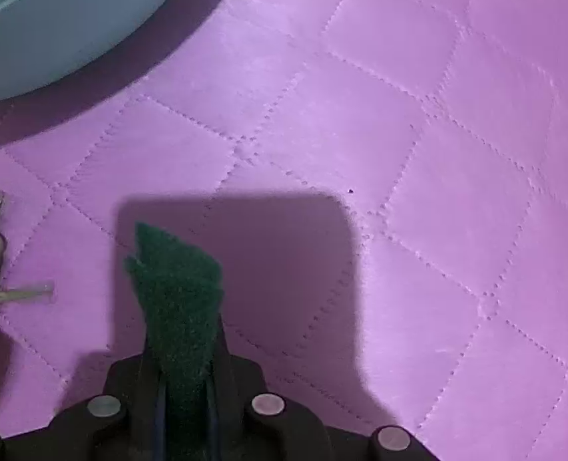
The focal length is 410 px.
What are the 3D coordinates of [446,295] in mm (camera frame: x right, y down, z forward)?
(64, 25, 149)

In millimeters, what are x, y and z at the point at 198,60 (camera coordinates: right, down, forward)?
(-36, -77, 170)

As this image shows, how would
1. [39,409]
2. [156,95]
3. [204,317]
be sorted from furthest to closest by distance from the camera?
[156,95] → [39,409] → [204,317]

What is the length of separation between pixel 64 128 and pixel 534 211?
0.701ft

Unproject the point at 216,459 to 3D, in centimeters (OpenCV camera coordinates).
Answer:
(-1.1, 4.4, 6.9)

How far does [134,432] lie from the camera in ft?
0.228

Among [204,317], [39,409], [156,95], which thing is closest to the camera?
[204,317]

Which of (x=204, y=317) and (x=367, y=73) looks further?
(x=367, y=73)

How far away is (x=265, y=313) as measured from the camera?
14.6 cm

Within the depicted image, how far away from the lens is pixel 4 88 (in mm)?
137

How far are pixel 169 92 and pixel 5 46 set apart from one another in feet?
0.243

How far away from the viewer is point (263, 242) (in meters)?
0.152

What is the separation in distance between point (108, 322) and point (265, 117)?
4.05 inches

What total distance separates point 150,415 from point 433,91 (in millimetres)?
165

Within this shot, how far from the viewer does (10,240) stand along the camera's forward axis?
14.8cm

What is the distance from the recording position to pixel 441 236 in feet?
0.505

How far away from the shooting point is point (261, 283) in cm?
14.8

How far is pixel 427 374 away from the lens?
0.468ft

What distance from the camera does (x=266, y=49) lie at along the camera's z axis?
171mm

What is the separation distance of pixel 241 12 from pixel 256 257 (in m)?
0.117

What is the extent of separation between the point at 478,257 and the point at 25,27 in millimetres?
187

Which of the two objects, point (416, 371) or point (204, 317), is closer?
point (204, 317)

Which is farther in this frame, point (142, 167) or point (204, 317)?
point (142, 167)
